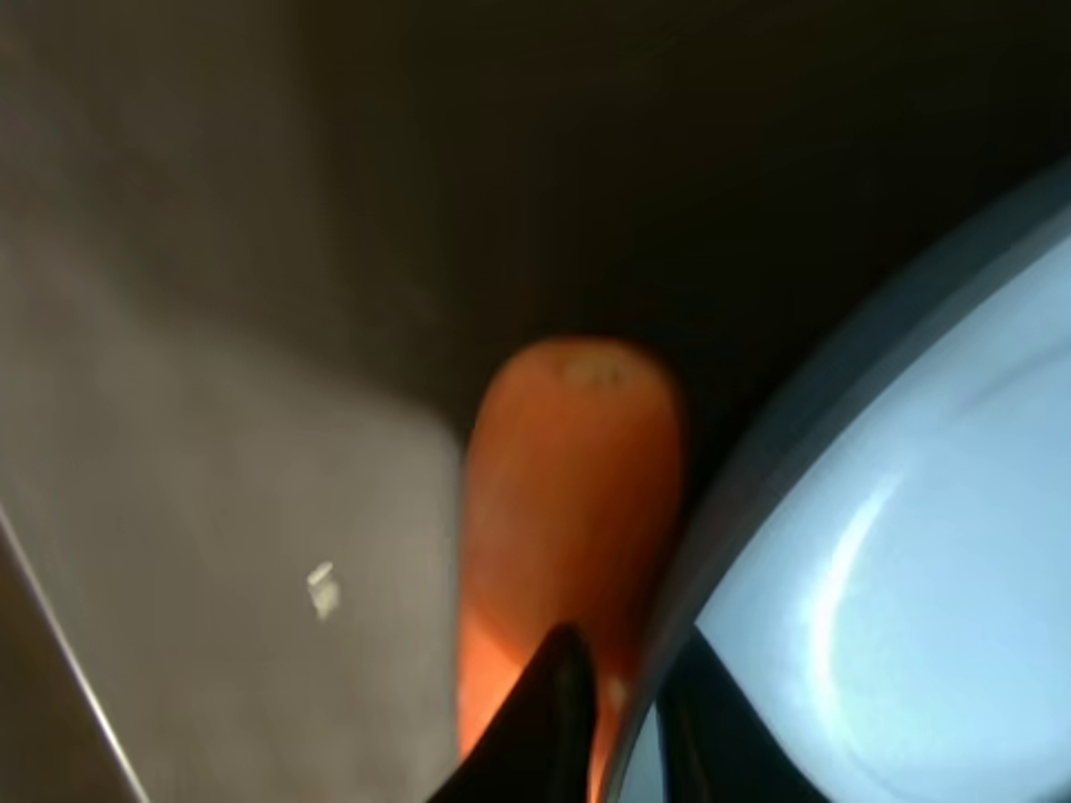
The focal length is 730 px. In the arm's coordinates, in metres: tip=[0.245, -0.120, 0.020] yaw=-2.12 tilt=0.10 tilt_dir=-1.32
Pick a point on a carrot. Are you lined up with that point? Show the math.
Carrot: pixel (576, 442)
Spot straight below the gripper: (616, 657)
Gap right in the image ~ -0.005 m
Gap up in the image ~ 0.026 m
Image right, in the arm's axes = (cos(yaw), sin(yaw)) = (cos(-2.12), sin(-2.12)) = (-0.522, -0.853)
Image up, in the arm's axes = (-sin(yaw), cos(yaw)) = (0.853, -0.522)
Move = gap right * image right + gap up * image up = -0.005 * (-0.522, -0.853) + 0.026 * (0.853, -0.522) = (0.025, -0.009) m
Target = tip + move = (0.245, -0.120) + (0.025, -0.009) = (0.270, -0.129) m
Distance to move = sqrt(0.025**2 + (-0.009)**2) = 0.027 m
Lined up (within 0.02 m)? 0.027 >= 0.02, so no
